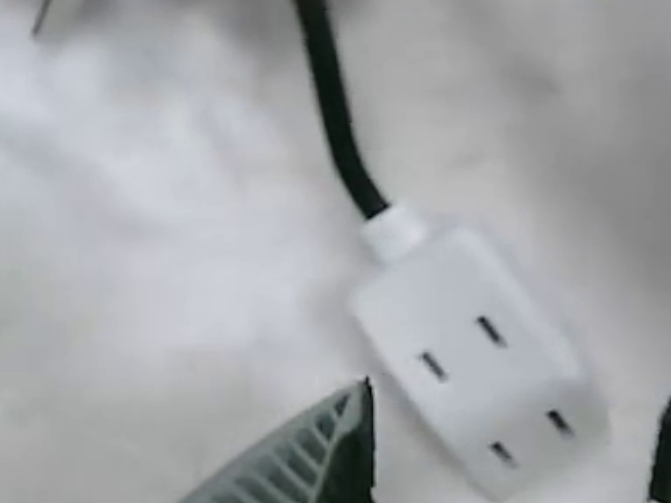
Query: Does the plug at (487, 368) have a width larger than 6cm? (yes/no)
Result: No.
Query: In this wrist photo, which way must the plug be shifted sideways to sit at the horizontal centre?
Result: left
